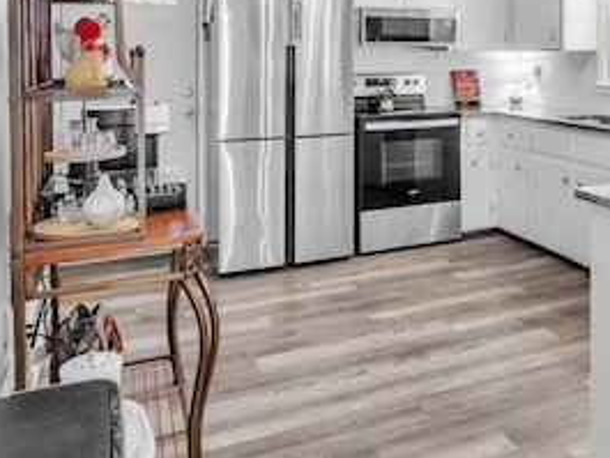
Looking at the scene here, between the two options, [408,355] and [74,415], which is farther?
[408,355]

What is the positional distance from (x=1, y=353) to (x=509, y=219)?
11.7ft

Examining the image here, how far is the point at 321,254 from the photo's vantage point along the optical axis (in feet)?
16.2

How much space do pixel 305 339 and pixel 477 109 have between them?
262cm

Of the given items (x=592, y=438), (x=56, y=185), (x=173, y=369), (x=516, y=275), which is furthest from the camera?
(x=516, y=275)

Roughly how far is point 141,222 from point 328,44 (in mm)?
3026

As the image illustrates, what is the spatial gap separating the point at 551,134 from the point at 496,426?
2.52 m

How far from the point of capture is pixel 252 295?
4397 millimetres

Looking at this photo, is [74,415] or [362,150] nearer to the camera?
[74,415]

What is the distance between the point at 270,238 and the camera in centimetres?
486

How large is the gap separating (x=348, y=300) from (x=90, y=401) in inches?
103

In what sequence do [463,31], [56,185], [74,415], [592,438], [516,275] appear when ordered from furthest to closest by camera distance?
[463,31] → [516,275] → [56,185] → [592,438] → [74,415]

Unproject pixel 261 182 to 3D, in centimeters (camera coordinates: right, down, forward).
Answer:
(-25, -31, 480)

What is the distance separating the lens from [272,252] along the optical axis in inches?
192

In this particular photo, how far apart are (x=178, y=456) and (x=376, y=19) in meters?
3.34

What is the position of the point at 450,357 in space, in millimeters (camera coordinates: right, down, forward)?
(663, 577, 3273)

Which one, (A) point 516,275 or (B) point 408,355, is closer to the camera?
(B) point 408,355

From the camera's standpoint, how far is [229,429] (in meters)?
2.84

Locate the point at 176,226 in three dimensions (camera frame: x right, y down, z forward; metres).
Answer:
(-0.35, -0.01, 2.19)

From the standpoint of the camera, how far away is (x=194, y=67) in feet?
17.1

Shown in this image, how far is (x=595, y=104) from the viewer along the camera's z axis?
495cm

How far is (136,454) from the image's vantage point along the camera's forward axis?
1834 millimetres

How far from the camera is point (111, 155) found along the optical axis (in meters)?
2.33
